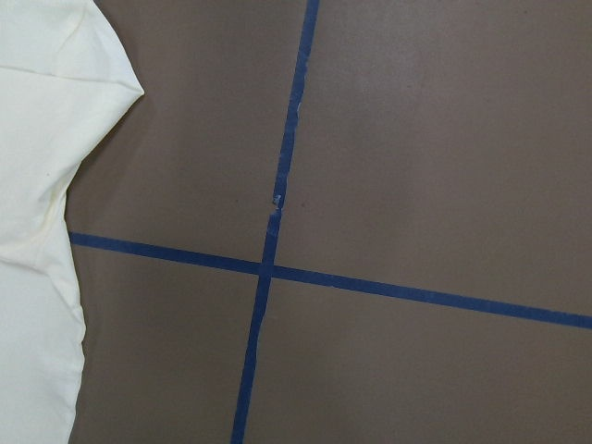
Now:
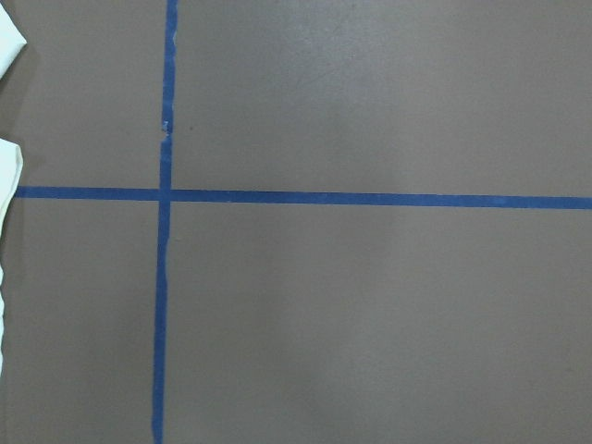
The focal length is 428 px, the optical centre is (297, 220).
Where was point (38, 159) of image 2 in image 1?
[142, 214]
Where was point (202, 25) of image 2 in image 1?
[327, 100]
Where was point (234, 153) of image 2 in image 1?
[343, 237]
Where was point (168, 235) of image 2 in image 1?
[265, 311]
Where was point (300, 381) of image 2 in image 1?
out of view
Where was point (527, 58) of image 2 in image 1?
out of view
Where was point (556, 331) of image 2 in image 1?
out of view
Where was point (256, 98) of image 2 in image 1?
[374, 184]
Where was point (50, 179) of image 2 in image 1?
[152, 236]
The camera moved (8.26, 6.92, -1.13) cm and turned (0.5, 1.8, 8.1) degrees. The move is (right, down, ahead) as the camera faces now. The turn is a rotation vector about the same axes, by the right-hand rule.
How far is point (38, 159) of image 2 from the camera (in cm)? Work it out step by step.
Same point in image 1: (142, 214)
Lens distortion: small
Without the rotation = (142, 214) rotated by (-0.5, -1.8, -8.1) degrees = (128, 241)
Parallax in x = 128 − 38 = 90 px
Pixels from centre = 128 − 297 = -169 px
Depth = (focal length × move right − pixels from centre × move ahead) / parallax = (428 × 8.26 − (-169) × (-1.13)) / 90 = (3535.28 − 190.97) / 90 = 3344.31 / 90 = 37.2 cm
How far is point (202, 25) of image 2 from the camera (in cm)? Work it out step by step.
Same point in image 1: (327, 100)
Lens distortion: small
Without the rotation = (327, 100) rotated by (-0.5, -1.8, -8.1) degrees = (297, 102)
Parallax in x = 297 − 202 = 95 px
Pixels from centre = 297 − 297 = 0 px
Depth = (focal length × move right − pixels from centre × move ahead) / parallax = (428 × 8.26 − 0 × (-1.13)) / 95 = (3535.28 − 0) / 95 = 3535.28 / 95 = 37.2 cm
